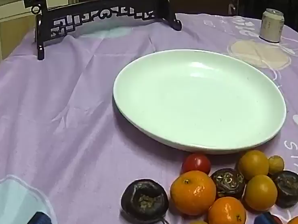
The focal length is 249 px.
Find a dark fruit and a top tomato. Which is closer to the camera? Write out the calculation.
Dark fruit: at (145, 201), depth ≈ 22.7 cm
Top tomato: at (196, 163), depth ≈ 25.9 cm
Compare the depths: 22.7 < 25.9
Closer to the camera: dark fruit
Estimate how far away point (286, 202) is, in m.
0.236
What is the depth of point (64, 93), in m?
0.398
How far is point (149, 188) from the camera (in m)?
0.230
